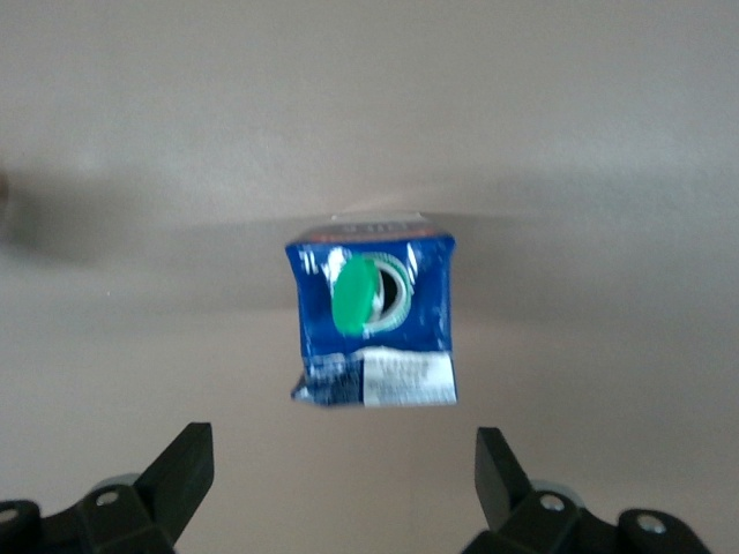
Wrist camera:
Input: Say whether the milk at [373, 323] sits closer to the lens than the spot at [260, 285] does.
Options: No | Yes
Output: Yes
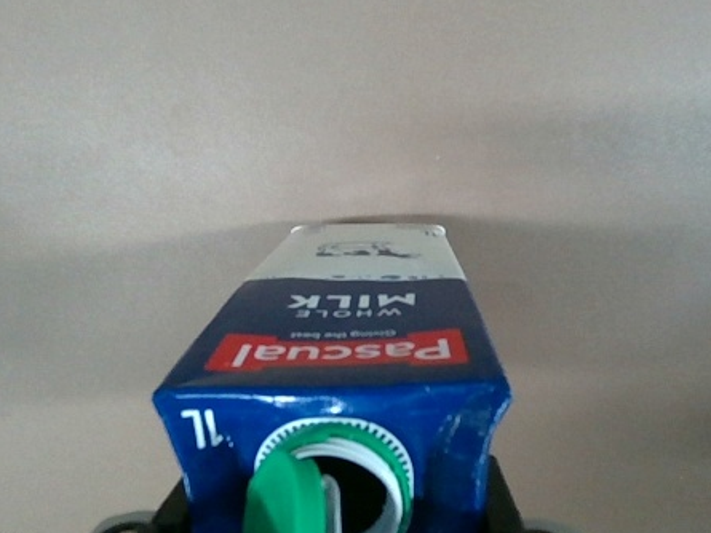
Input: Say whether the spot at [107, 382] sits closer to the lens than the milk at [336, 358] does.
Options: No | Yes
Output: No
